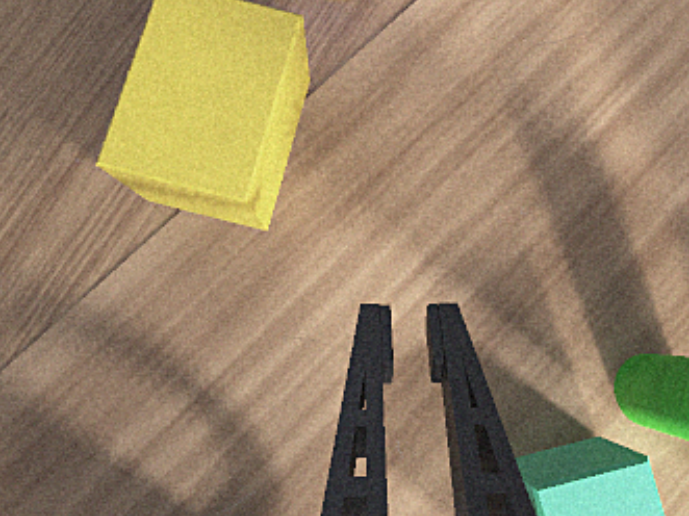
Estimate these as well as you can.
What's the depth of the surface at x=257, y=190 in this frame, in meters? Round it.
0.17 m

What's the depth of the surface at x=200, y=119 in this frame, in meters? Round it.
0.16 m

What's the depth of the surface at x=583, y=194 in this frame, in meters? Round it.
0.21 m

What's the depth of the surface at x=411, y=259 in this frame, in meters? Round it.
0.20 m

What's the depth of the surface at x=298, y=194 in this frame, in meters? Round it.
0.21 m

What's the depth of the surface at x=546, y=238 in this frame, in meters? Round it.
0.21 m

